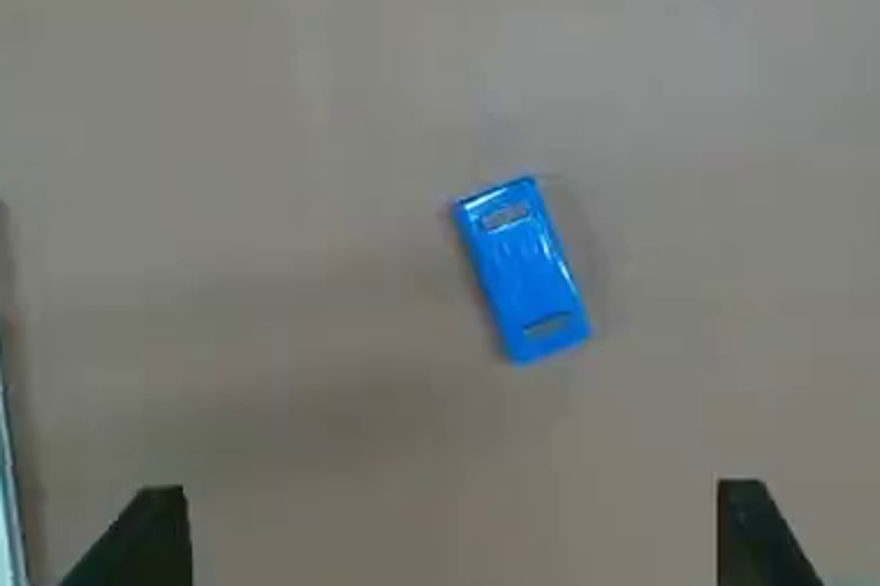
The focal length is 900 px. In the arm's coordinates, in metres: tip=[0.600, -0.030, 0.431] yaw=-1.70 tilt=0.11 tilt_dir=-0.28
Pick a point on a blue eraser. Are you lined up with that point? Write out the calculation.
Blue eraser: at (503, 225)
Spot straight below the gripper: (487, 262)
Error right in the image ≈ 0.010 m
Error up in the image ≈ 0.022 m
Image right, in the arm's axes = (cos(yaw), sin(yaw)) = (cos(-1.70), sin(-1.70)) = (-0.129, -0.992)
Image up, in the arm's axes = (-sin(yaw), cos(yaw)) = (0.992, -0.129)
Move = error right · image right + error up · image up = 0.010 · (-0.129, -0.992) + 0.022 · (0.992, -0.129) = (0.021, -0.013) m
New position = tip + move = (0.600, -0.030) + (0.021, -0.013) = (0.621, -0.043) m
Distance to move = √(0.021² + (-0.013)²) = 0.025 m
Lined up (within 0.02 m)? 0.025 ≥ 0.02, so no
